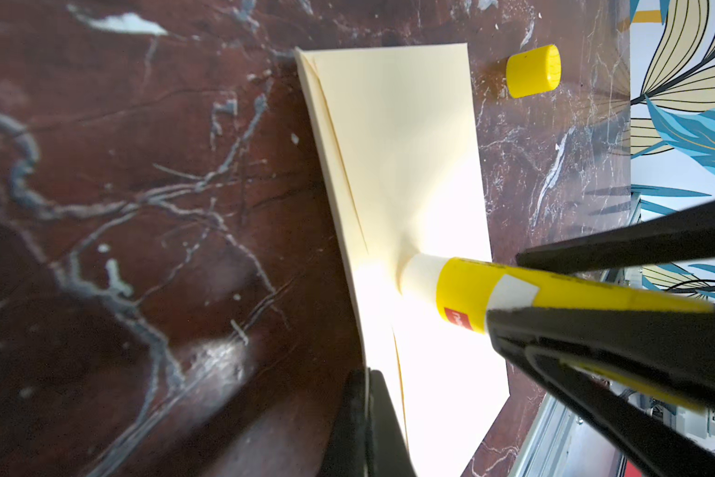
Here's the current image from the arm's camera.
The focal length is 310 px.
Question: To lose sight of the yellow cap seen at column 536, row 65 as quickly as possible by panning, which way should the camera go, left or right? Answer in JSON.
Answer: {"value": "left"}

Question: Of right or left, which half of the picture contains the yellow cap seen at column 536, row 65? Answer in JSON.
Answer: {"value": "right"}

